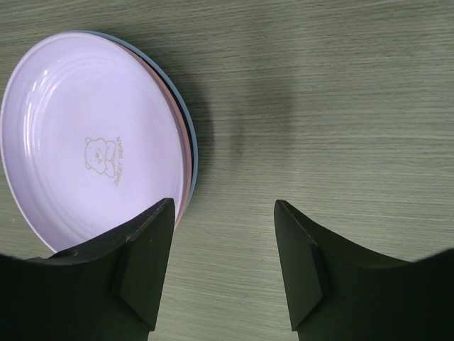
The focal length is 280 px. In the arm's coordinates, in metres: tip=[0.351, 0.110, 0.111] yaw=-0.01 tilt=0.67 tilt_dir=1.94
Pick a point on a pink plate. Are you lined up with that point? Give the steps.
Pink plate: pixel (93, 152)
Going straight down, the gripper lands at: (255, 164)
Gap right in the image ≈ -0.150 m
Gap up in the image ≈ 0.004 m
Image right, in the arm's axes = (cos(yaw), sin(yaw)) = (cos(-0.01), sin(-0.01)) = (1.000, -0.010)
Image up, in the arm's axes = (-sin(yaw), cos(yaw)) = (0.010, 1.000)
Move = gap right * image right + gap up * image up = -0.150 * (1.000, -0.010) + 0.004 * (0.010, 1.000) = (-0.150, 0.005) m
New position = tip + move = (0.351, 0.110) + (-0.150, 0.005) = (0.201, 0.115) m
Length of the move = sqrt((-0.150)^2 + 0.005^2) = 0.150 m
Lined up (within 0.02 m)? 0.150 >= 0.02, so no
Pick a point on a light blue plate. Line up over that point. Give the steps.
Light blue plate: pixel (109, 37)
Going straight down, the gripper lands at: (255, 164)
Gap right in the image ≈ -0.107 m
Gap up in the image ≈ 0.098 m
Image right, in the arm's axes = (cos(yaw), sin(yaw)) = (cos(-0.01), sin(-0.01)) = (1.000, -0.010)
Image up, in the arm's axes = (-sin(yaw), cos(yaw)) = (0.010, 1.000)
Move = gap right * image right + gap up * image up = -0.107 * (1.000, -0.010) + 0.098 * (0.010, 1.000) = (-0.106, 0.099) m
New position = tip + move = (0.351, 0.110) + (-0.106, 0.099) = (0.245, 0.209) m
Length of the move = sqrt((-0.106)^2 + 0.099^2) = 0.145 m
Lined up already (within 0.02 m)? 0.145 >= 0.02, so no
